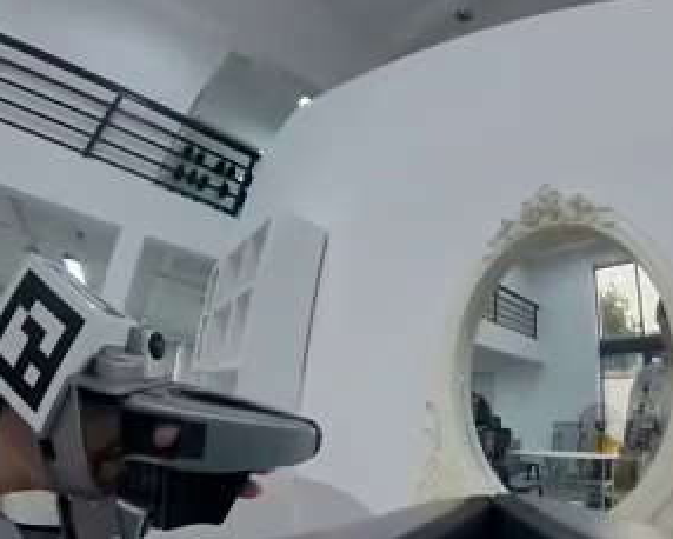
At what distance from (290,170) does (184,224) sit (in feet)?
4.614

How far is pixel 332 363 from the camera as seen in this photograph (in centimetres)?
123.4

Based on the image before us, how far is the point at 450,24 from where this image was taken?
426.6cm

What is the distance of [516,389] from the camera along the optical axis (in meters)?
0.608

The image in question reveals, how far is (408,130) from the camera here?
4.422 ft

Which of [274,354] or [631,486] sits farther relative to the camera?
[274,354]

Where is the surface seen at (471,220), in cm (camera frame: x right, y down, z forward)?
(32.9, -13.3, 85.9)

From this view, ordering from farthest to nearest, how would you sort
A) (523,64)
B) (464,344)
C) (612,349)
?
(523,64)
(464,344)
(612,349)

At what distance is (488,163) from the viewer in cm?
88.2

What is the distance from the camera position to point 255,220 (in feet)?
9.707

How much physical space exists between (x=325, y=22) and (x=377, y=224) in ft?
14.900

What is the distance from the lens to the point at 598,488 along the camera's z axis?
0.390 metres

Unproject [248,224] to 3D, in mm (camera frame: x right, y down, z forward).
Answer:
(-721, -363, 3118)

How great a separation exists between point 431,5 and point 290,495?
546.3cm

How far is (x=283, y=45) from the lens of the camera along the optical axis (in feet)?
14.535

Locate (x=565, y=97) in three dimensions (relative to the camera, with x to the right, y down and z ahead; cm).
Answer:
(51.8, -45.4, 72.6)

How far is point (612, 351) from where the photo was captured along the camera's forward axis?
0.458 m

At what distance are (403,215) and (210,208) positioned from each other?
113.88 inches

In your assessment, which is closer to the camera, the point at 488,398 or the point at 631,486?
the point at 631,486

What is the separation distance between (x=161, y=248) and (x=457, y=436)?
11.413ft

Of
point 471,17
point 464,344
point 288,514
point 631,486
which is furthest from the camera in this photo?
point 471,17

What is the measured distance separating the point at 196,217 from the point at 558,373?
138.60 inches

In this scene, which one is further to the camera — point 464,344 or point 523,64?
point 523,64
